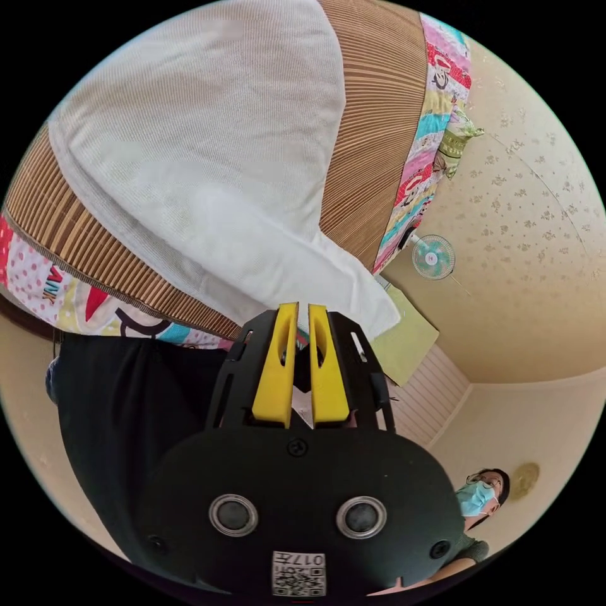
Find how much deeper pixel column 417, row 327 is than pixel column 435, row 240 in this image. ~103 cm
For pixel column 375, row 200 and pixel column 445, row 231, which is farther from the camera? pixel column 445, row 231
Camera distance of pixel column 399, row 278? ~206 cm
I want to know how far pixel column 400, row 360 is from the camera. ~211 cm
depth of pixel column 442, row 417 ~203 cm
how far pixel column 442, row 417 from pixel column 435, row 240 ~273 cm
